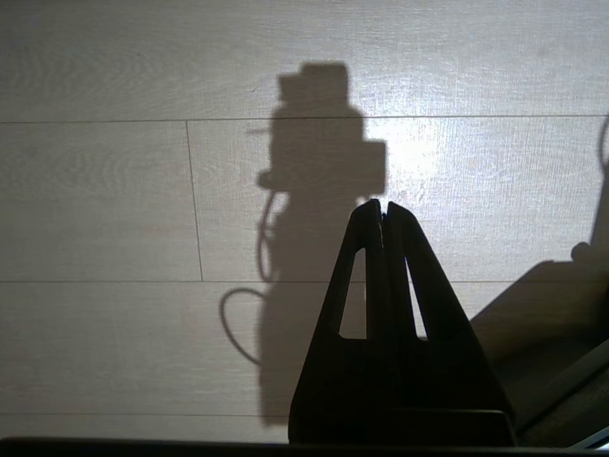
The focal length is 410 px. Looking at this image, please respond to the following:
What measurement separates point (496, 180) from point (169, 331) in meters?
0.45

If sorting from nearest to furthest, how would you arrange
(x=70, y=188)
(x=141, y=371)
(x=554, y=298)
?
1. (x=554, y=298)
2. (x=70, y=188)
3. (x=141, y=371)

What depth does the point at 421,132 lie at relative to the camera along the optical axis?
462 millimetres

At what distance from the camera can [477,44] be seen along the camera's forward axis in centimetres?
43.3

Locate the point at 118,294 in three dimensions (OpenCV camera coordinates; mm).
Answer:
(-235, 84, 559)

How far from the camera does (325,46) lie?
45.4 cm

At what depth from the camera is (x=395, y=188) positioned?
1.578ft

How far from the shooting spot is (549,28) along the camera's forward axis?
420 millimetres

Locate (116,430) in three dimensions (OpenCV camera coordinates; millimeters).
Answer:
(-264, 286, 615)

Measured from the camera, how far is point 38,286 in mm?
574

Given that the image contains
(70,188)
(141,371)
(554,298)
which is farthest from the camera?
(141,371)

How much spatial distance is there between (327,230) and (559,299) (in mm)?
300

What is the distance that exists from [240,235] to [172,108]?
0.16 meters

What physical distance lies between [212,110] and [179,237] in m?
0.16

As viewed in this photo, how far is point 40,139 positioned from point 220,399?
39.4 centimetres

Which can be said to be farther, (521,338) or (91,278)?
(91,278)

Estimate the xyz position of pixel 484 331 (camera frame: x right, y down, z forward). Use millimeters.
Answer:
(228, 130, 507)

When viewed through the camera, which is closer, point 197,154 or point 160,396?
point 197,154

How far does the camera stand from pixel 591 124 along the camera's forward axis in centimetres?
43.6

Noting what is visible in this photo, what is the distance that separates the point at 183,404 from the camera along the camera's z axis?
1.933 feet

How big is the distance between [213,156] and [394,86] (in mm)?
222

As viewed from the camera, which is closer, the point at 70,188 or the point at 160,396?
the point at 70,188

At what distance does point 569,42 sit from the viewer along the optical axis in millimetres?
420
